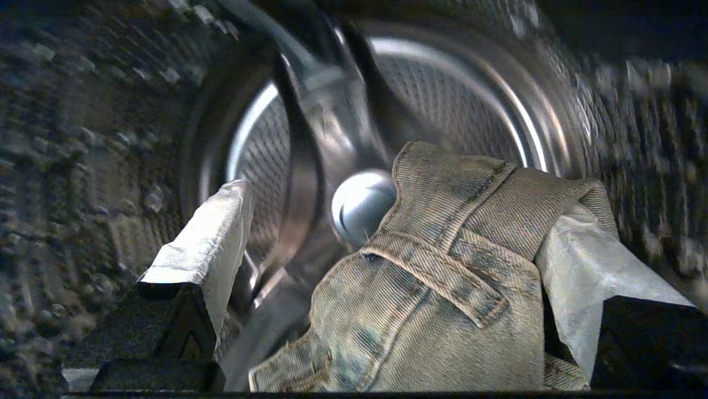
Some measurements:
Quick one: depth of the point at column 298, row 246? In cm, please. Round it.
60 cm from the camera.

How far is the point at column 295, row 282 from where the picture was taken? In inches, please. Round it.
The camera is 24 in from the point at column 295, row 282.

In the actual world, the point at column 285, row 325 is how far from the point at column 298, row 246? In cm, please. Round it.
approx 13 cm

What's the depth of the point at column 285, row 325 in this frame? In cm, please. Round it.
Close to 55 cm.

